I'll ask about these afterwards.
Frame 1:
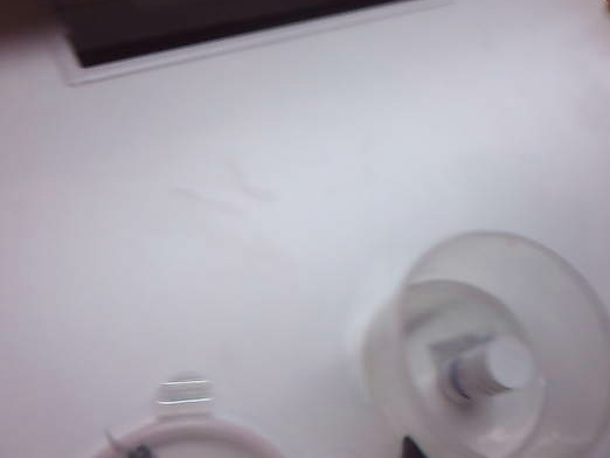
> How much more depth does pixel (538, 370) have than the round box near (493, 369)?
8.2 cm
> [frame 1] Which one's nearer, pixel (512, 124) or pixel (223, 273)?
Pixel (223, 273)
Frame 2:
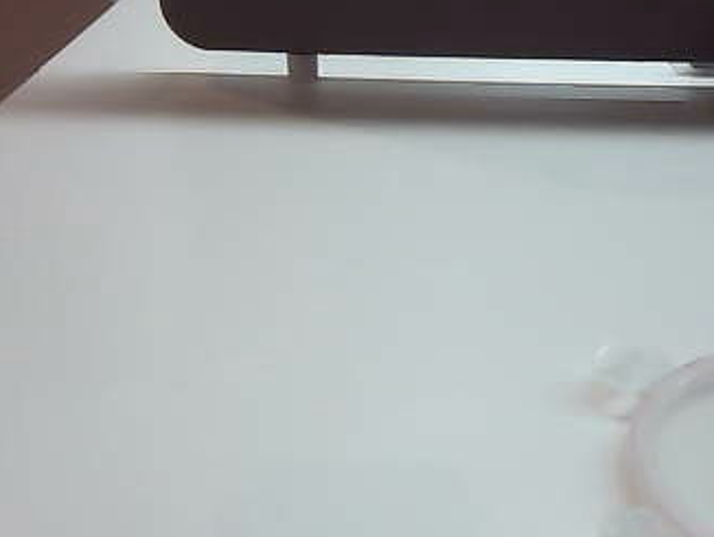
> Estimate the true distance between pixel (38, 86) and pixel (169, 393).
44.4 cm
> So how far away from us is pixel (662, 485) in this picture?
33.6 cm
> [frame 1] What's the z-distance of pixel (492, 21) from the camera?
57.0 cm
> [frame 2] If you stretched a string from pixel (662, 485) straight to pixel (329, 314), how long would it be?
18.0 cm
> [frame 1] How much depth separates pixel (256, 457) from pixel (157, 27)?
13.9 cm
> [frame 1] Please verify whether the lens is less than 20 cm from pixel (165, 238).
No
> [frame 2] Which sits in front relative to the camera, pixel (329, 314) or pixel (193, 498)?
Pixel (193, 498)
